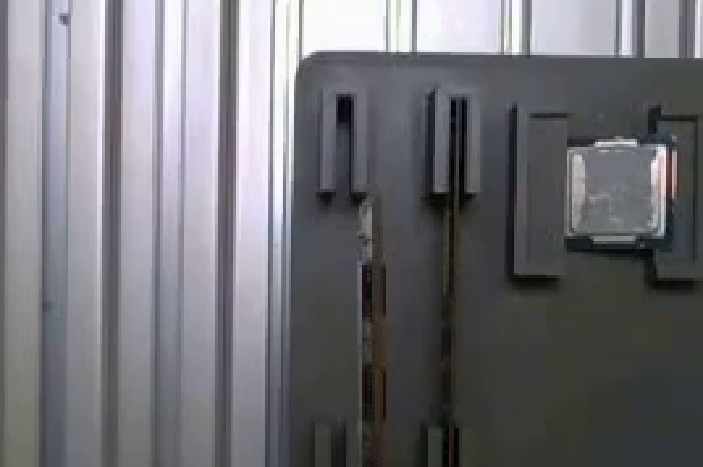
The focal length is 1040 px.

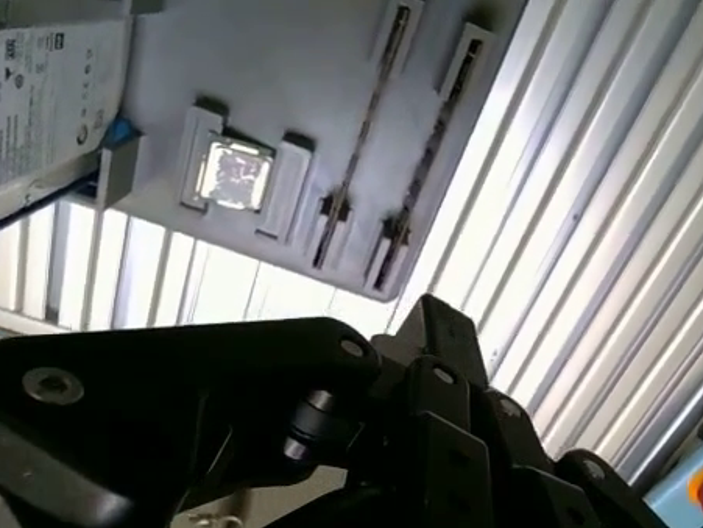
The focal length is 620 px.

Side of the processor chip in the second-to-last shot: right.
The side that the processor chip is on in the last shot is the left.
